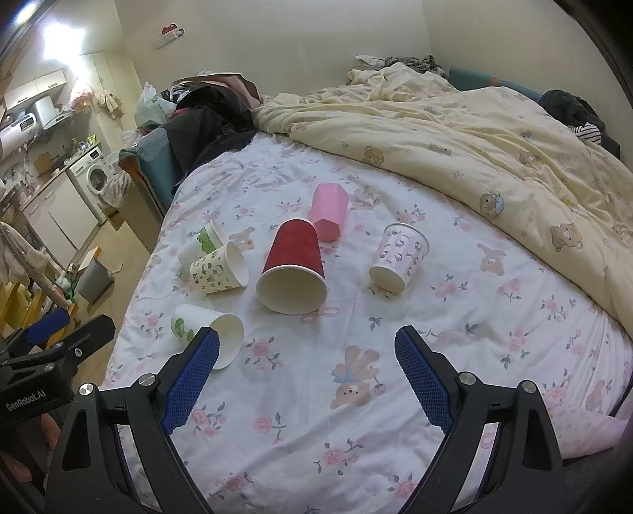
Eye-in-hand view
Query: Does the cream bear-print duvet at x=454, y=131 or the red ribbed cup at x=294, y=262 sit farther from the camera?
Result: cream bear-print duvet
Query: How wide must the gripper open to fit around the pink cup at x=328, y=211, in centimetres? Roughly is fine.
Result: 6
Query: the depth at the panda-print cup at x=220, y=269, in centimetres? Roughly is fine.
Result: 32
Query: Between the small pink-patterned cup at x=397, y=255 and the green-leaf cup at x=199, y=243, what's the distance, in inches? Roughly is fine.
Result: 12
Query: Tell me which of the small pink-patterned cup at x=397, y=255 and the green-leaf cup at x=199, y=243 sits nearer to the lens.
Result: small pink-patterned cup
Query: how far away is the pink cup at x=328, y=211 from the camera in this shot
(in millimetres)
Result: 386
